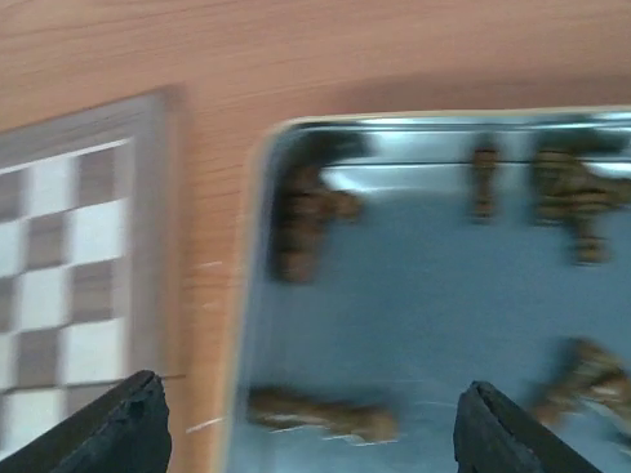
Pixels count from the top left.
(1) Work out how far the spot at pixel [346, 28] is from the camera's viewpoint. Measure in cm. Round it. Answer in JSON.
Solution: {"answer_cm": 26}
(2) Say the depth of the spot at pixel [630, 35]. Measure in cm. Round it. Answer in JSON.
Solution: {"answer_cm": 22}
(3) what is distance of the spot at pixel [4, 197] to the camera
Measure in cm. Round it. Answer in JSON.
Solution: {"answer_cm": 27}
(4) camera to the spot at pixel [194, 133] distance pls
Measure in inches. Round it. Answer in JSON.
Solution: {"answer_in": 11}
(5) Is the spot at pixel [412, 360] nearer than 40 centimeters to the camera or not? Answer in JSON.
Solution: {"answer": true}
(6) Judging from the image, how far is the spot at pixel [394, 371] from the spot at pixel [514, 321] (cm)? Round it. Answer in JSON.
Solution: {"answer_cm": 5}
